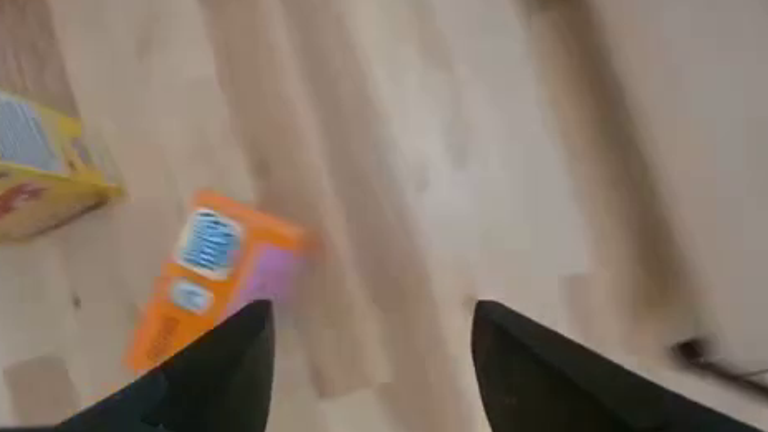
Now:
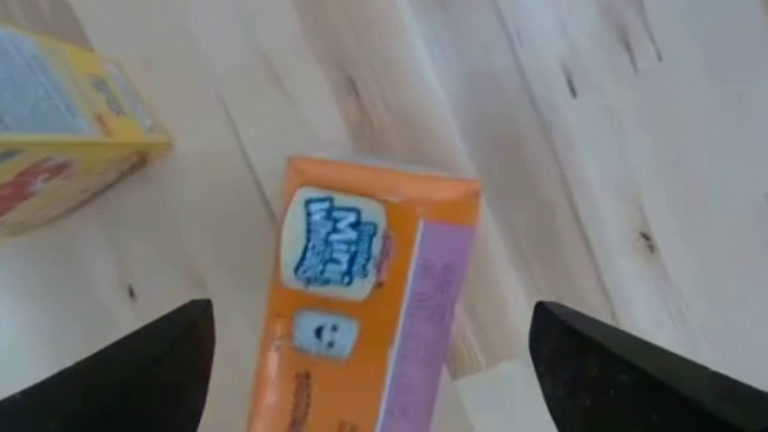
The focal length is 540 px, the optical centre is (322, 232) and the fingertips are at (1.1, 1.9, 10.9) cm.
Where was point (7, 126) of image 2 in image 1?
[6, 157]
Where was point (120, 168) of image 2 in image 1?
[82, 203]
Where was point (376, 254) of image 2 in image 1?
[233, 255]
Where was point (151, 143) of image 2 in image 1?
[106, 186]
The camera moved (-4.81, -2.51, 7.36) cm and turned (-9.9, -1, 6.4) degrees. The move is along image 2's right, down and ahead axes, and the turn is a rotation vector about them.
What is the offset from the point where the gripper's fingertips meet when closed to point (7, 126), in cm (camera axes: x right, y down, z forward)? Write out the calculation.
In image 1: (6, 157)
Lens distortion: small
Corrected for the turn = (6, 157) rotated by (9.9, 1, -6.4) degrees = (-4, 97)
Shift in y = 97 - 126 = -29 px
Pixels from centre = 97 - 232 = -135 px
Depth = (focal length * move down - pixels from centre * move ahead) / shift = (540 * (-2.51) - (-135) * 7.36) / (-29) = (-1355.4 - (-993.6)) / (-29) = -361.8 / (-29) = 12.5 cm
Right of the camera = (x - centre x) * depth / focal length = (7 - 322) * 12.5 / 540 = -7.3 cm
Down from the camera = (y - centre y) * depth / focal length = (126 - 232) * 12.5 / 540 = -2.5 cm
Offset = (right, down, depth) - fingertips = (-7.3, -2.5, 12.5) - (1.1, 1.9, 10.9) = (-8.4, -4.4, 1.6) cm
Between the fingers? no
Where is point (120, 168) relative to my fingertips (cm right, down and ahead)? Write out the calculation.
In image 1: (82, 203)
Lens distortion: small
Corrected for the turn = (82, 203) rotated by (9.9, 1, -6.4) degrees = (81, 136)
Shift in x = 81 - 120 = -39 px
Pixels from centre = 81 - 322 = -241 px
Depth = (focal length * move right - pixels from centre * move ahead) / shift = (540 * (-4.81) - (-241) * 7.36) / (-39) = (-2597.4 - (-1773.76)) / (-39) = -823.64 / (-39) = 21.1 cm
Right of the camera = (x - centre x) * depth / focal length = (120 - 322) * 21.1 / 540 = -7.9 cm
Down from the camera = (y - centre y) * depth / focal length = (168 - 232) * 21.1 / 540 = -2.5 cm
Offset = (right, down, depth) - fingertips = (-7.9, -2.5, 21.1) - (1.1, 1.9, 10.9) = (-9.0, -4.4, 10.2) cm
Between the fingers? no
